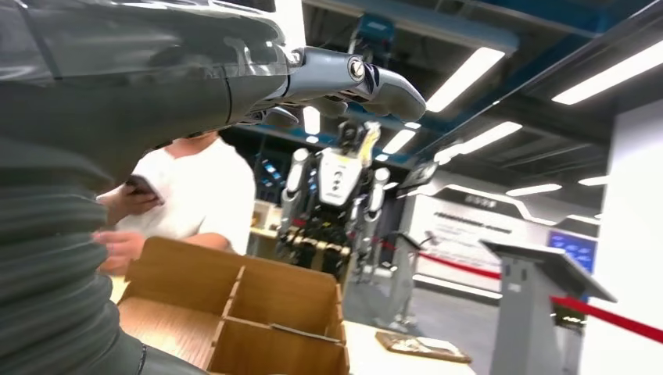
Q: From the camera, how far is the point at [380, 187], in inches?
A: 95.4 inches
